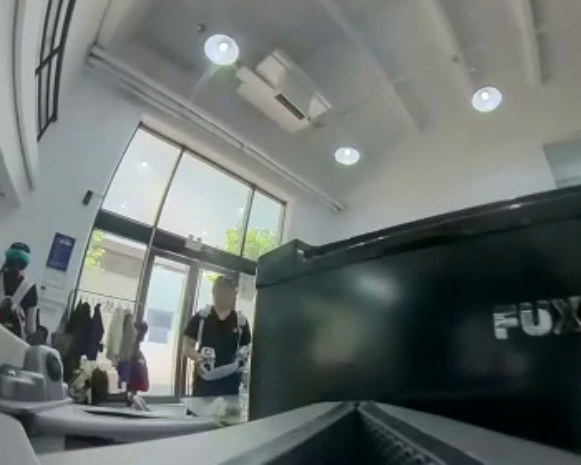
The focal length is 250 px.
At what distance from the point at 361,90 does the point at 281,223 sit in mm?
3462

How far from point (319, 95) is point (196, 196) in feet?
9.560

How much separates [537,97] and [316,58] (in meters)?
4.654

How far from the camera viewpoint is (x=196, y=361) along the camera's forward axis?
1.799 metres

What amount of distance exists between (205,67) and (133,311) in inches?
170.80

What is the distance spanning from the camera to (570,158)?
2.948 m

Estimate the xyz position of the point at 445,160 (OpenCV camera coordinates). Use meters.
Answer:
(3.287, -1.733, 4.801)

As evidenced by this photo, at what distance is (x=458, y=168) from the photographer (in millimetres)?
4509

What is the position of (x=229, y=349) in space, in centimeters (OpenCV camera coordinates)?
(-53.9, 94.2, 197.7)

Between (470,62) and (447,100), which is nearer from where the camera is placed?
(470,62)

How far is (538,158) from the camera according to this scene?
3.283m

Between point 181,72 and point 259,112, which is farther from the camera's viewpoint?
point 259,112

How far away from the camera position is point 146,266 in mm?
4036

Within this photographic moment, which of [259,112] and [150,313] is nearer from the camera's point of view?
[150,313]

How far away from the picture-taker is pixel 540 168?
322.1 cm

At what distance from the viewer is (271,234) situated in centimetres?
598.4

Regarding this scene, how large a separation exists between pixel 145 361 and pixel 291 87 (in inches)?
186.26

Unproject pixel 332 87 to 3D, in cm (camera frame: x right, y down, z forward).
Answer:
(73.5, -303.6, 496.0)

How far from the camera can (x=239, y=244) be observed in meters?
5.355

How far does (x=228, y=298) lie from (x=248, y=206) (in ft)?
12.504

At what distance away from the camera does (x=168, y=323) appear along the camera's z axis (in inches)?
157.40
